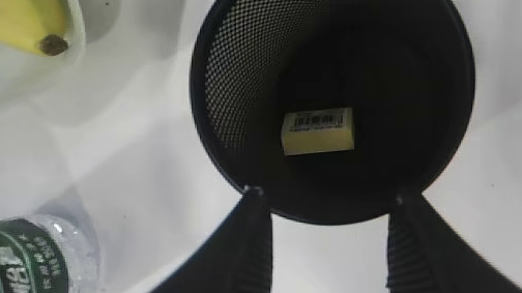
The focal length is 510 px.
<question>Horizontal and vertical move so the jaws point at the bottle @ (34, 282), in metres? Leave out the unit. Count left and down as positive.</question>
<answer>(0.120, 0.084)</answer>
<question>What's the image-vertical offset of the pen holder @ (222, 37) from the gripper's line in the wrist camera, in metres? Leave out the unit. Positive means down.</question>
<answer>-0.024</answer>
<question>What's the sideways correction so the jaws line up with the pen holder @ (222, 37), in metres? Leave out the unit. Positive means left.</question>
<answer>0.031</answer>
<question>How far ahead of the fingertips is the pen holder @ (222, 37), measured along the gripper's pointing direction, in metres? Leave out the unit.</question>
<answer>0.053</answer>
<question>What is the distance that the fingertips are from the yellow eraser @ (319, 130), in metres? Leave out the unit.</question>
<answer>0.100</answer>
